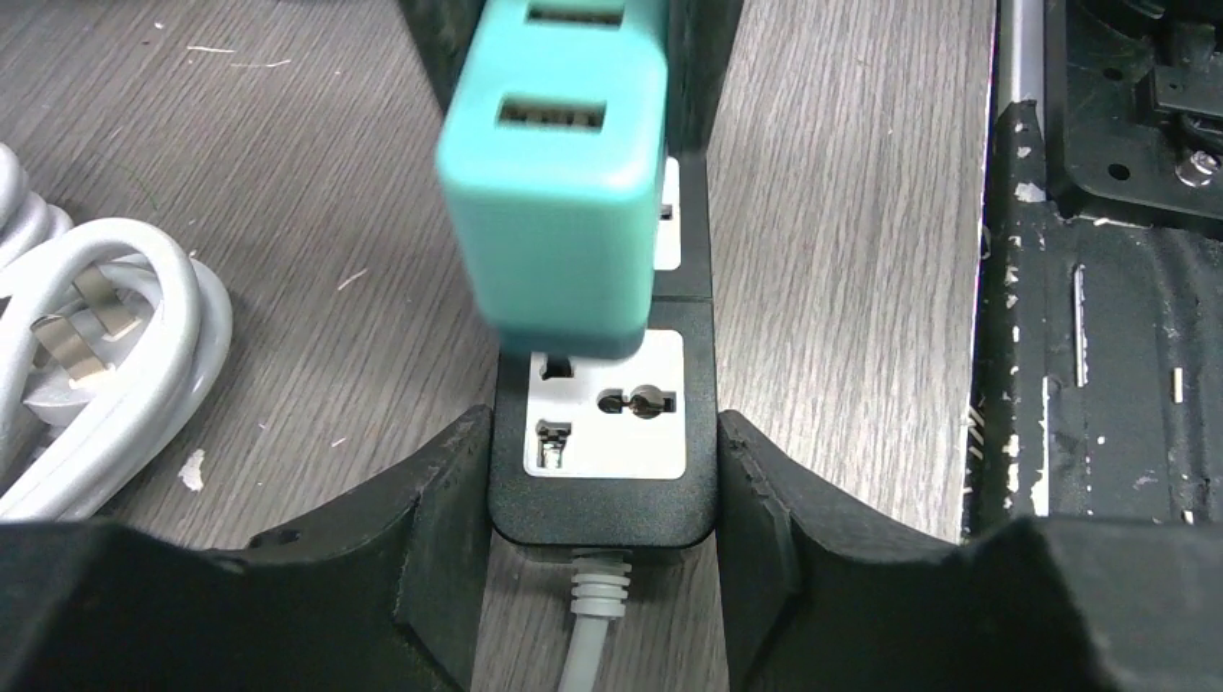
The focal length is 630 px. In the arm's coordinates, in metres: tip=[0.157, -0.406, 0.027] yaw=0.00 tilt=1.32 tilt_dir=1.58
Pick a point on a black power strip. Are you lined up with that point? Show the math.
Black power strip: at (603, 512)
Spot straight below the gripper: (600, 424)
Error right in the picture ~ 0.001 m
Error up in the picture ~ -0.024 m
Picture right, in the arm's axes = (cos(yaw), sin(yaw)) = (cos(0.00), sin(0.00)) = (1.000, 0.000)
Picture up, in the arm's axes = (-sin(yaw), cos(yaw)) = (0.000, 1.000)
Move = error right * picture right + error up * picture up = 0.001 * (1.000, 0.000) + (-0.024) * (0.000, 1.000) = (0.001, -0.024) m
New position = tip + move = (0.157, -0.406) + (0.001, -0.024) = (0.158, -0.430) m
Distance to move = sqrt(0.001**2 + (-0.024)**2) = 0.024 m
Lined up (within 0.02 m)? 0.024 >= 0.02, so no
